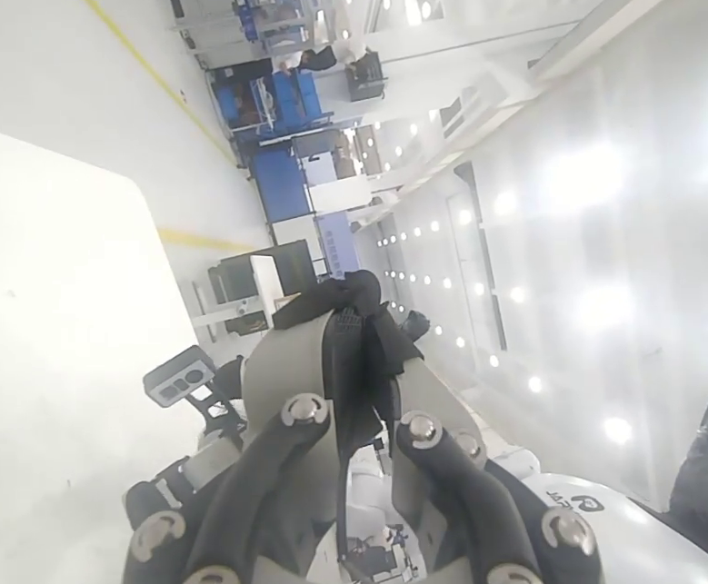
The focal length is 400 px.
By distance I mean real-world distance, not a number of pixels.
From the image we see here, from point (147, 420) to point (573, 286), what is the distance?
488.2 centimetres

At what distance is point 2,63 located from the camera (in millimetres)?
1750

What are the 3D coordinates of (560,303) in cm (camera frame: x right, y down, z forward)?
(253.0, 17.1, 480.9)

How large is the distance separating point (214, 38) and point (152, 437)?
217.40 inches

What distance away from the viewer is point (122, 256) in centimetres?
71.6

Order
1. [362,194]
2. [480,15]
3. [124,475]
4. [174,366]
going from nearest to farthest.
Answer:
1. [174,366]
2. [124,475]
3. [480,15]
4. [362,194]

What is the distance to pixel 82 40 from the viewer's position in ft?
8.266

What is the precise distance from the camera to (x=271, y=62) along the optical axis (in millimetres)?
5571

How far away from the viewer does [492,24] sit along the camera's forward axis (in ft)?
15.865

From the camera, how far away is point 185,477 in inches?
15.49

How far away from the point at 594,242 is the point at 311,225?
3.924m

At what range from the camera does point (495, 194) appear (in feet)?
18.530

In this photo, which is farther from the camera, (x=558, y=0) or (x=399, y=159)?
(x=399, y=159)

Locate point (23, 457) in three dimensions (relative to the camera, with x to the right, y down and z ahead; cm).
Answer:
(-31.2, 16.0, 38.9)

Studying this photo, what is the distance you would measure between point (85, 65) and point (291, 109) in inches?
143.08

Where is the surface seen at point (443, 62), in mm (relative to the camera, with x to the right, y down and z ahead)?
(1116, -2746, 5124)

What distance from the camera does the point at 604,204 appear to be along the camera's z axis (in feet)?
13.240

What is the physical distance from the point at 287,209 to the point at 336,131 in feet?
4.484

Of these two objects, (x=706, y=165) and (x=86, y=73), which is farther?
(x=706, y=165)

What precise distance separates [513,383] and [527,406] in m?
0.379

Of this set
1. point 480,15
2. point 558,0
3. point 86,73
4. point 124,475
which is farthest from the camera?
point 480,15

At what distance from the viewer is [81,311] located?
553 mm

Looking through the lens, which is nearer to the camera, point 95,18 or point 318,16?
point 95,18
